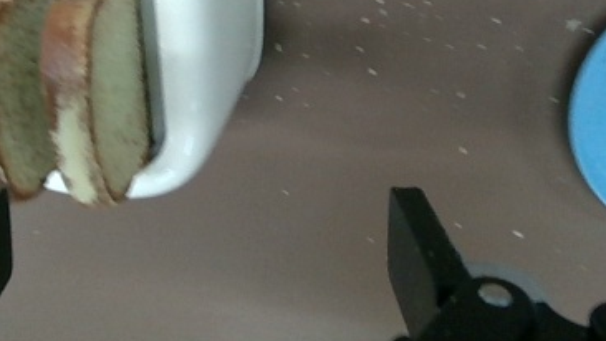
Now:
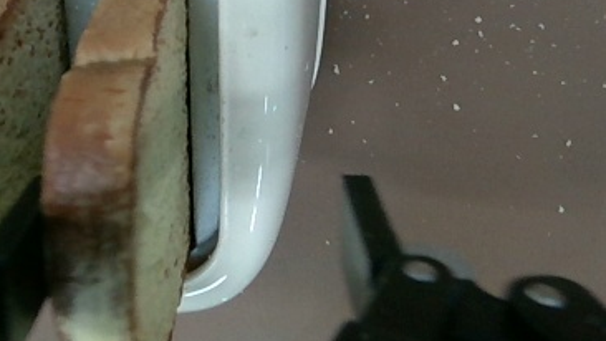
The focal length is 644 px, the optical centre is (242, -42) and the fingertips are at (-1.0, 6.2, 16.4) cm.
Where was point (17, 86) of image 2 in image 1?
[30, 26]
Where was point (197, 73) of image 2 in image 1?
[144, 20]
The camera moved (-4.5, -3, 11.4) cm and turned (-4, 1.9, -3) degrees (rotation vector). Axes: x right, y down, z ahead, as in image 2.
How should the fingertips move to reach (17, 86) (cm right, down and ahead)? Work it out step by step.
Same point in image 1: (30, 26)
Lens distortion: small
With the camera's turn undone = (30, 26) rotated by (4, -1.9, 3) degrees = (5, -30)
Disparity in y = -30 − 86 = -116 px
Pixels from centre = -30 − (-42) = 12 px
Depth = (focal length × move down − pixels from centre × move ahead) ÷ disparity = (644 × (-3) − 12 × 11.4) ÷ (-116) = (-1932 − 136.8) ÷ (-116) = -2068.8 ÷ (-116) = 17.8 cm
Right of the camera = (x − centre x) × depth ÷ focal length = (17 − 242) × 17.8 ÷ 644 = -6.2 cm
Down from the camera = (y − centre y) × depth ÷ focal length = (86 − (-42)) × 17.8 ÷ 644 = 3.5 cm
From the fingertips = (right, down, depth) − fingertips = (-6.2, 3.5, 17.8) − (-1.0, 6.2, 16.4) = (-5.2, -2.7, 1.4) cm
Between the fingers? no
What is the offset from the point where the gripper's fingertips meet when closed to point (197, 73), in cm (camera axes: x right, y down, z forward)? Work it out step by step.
Same point in image 1: (144, 20)
Lens distortion: small
With the camera's turn undone = (144, 20) rotated by (4, -1.9, 3) degrees = (121, -31)
Disparity in y = -31 − 73 = -104 px
Pixels from centre = -31 − (-42) = 11 px
Depth = (focal length × move down − pixels from centre × move ahead) ÷ disparity = (644 × (-3) − 11 × 11.4) ÷ (-104) = (-1932 − 125.4) ÷ (-104) = -2057.4 ÷ (-104) = 19.8 cm
Right of the camera = (x − centre x) × depth ÷ focal length = (197 − 242) × 19.8 ÷ 644 = -1.4 cm
Down from the camera = (y − centre y) × depth ÷ focal length = (73 − (-42)) × 19.8 ÷ 644 = 3.5 cm
From the fingertips = (right, down, depth) − fingertips = (-1.4, 3.5, 19.8) − (-1.0, 6.2, 16.4) = (-0.4, -2.7, 3.4) cm
Between the fingers? no
